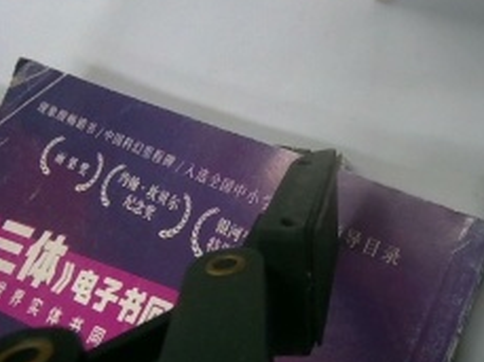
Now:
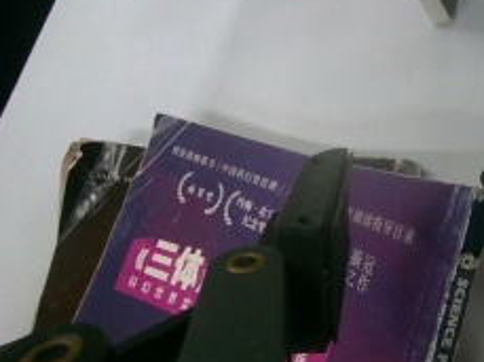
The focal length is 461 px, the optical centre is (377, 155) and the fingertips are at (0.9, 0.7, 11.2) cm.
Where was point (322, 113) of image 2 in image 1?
[234, 81]
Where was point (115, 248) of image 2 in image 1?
out of view
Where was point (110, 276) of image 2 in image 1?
out of view
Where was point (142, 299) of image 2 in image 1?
out of view
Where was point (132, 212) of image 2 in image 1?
out of view
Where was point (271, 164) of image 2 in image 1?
[169, 134]
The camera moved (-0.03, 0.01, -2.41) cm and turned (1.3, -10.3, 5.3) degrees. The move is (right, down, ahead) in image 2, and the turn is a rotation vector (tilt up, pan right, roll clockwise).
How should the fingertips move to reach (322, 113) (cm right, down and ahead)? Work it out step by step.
In image 1: (234, 81)
Lens distortion: small
Without the rotation = (234, 81) rotated by (-1.3, 10.3, -5.3) degrees = (316, 104)
Parallax in y = 104 - 113 = -9 px, too small to triangulate
Depth by eye ≈ 18.7 cm
Right of the camera = (x - centre x) · depth / focal length = (322 - 377) · 18.7 / 461 = -2.2 cm
Down from the camera = (y - centre y) · depth / focal length = (113 - 155) · 18.7 / 461 = -1.7 cm
Offset = (right, down, depth) - fingertips = (-2.2, -1.7, 18.7) - (0.9, 0.7, 11.2) = (-3.1, -2.4, 7.5) cm
Would the fingertips close on that exact spot? no
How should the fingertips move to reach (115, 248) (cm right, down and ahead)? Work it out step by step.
In image 1: out of view, so can't triangulate
Depth by eye ≈ 20.7 cm
Right of the camera = (x - centre x) · depth / focal length = (115 - 377) · 20.7 / 461 = -11.8 cm
Down from the camera = (y - centre y) · depth / focal length = (248 - 155) · 20.7 / 461 = 4.2 cm
Offset = (right, down, depth) - fingertips = (-11.8, 4.2, 20.7) - (0.9, 0.7, 11.2) = (-12.7, 3.5, 9.5) cm
Would the fingertips close on that exact spot? no
